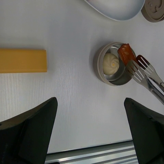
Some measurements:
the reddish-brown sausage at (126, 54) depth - 327 mm.
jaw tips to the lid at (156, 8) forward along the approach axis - 370 mm.
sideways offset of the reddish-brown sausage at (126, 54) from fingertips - 82 mm right.
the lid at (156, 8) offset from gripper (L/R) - 199 mm right.
